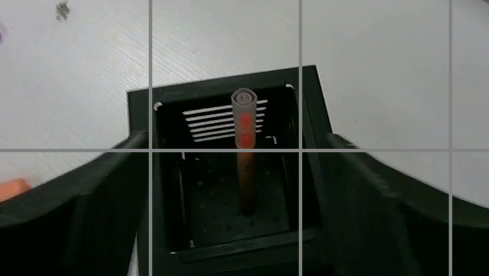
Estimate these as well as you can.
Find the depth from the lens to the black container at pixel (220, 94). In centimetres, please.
21.4
